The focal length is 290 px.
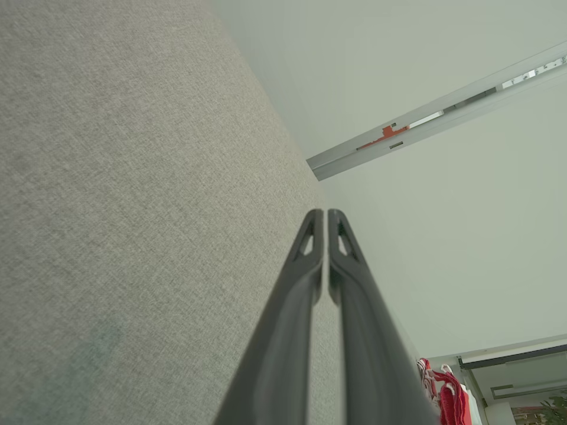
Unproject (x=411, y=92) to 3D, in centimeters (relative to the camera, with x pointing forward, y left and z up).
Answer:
(63.2, -29.8, 27.9)

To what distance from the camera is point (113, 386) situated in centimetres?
14.8

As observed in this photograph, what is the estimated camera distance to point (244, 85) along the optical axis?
35.9 centimetres

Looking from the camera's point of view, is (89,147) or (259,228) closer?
(89,147)

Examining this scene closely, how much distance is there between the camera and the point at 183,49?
28.0 centimetres

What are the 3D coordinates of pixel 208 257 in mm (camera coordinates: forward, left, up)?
(215, 53, -32)

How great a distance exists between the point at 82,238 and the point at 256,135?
8.55 inches

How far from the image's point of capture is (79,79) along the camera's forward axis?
0.181 m

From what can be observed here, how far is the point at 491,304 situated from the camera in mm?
919

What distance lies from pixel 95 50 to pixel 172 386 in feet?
0.712

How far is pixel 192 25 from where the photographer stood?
1.021ft

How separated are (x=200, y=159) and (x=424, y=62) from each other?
59.0 centimetres

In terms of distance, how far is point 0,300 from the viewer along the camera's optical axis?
12.6 cm

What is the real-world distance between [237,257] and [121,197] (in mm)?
94

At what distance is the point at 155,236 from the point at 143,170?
0.045 meters

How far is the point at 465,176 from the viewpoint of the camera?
27.76 inches

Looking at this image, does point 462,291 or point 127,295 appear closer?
point 127,295

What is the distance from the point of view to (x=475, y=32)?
53.6cm

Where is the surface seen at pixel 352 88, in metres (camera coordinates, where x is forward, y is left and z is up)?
(0.661, -0.163, 0.295)

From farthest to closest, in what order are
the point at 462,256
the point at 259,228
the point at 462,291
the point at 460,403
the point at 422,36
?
the point at 462,291
the point at 462,256
the point at 422,36
the point at 460,403
the point at 259,228

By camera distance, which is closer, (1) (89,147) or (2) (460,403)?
(1) (89,147)

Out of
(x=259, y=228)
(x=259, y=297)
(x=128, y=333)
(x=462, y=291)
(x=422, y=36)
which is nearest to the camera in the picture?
(x=128, y=333)

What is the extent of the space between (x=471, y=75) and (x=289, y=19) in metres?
0.419
